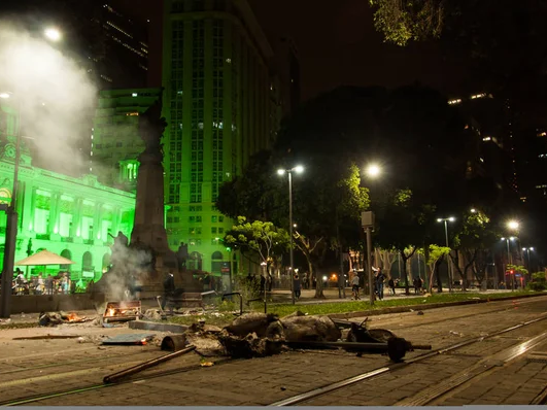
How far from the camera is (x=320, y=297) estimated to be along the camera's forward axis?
3144 cm

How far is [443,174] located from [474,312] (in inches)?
915

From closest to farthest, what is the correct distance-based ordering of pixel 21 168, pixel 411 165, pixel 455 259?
pixel 411 165 < pixel 455 259 < pixel 21 168

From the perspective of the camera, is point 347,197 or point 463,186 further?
point 463,186

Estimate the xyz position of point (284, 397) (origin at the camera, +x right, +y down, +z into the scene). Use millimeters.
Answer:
(120, 2032, 5068)

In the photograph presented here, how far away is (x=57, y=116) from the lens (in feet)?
75.8

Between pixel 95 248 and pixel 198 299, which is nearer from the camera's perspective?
pixel 198 299

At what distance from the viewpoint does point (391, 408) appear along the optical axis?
4.45 m

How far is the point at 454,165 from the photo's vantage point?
134 ft

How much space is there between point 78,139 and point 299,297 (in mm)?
23109

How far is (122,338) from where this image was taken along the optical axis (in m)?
9.88

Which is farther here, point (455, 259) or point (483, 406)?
point (455, 259)

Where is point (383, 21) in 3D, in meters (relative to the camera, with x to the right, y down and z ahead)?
(1.97, -3.29, 8.61)

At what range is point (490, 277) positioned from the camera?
3018 inches

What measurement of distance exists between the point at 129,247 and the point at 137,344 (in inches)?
650

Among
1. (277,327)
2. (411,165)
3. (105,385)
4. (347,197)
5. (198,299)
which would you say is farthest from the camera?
(411,165)

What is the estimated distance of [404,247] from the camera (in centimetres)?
3926

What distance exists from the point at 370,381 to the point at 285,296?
98.7ft

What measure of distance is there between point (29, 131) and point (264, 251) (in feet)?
71.0

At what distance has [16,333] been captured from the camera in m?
12.0

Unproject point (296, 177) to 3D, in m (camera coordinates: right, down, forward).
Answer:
(1.48, -1.79, 31.41)

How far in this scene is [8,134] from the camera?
1216 inches

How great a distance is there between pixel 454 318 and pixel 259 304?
8.01 meters
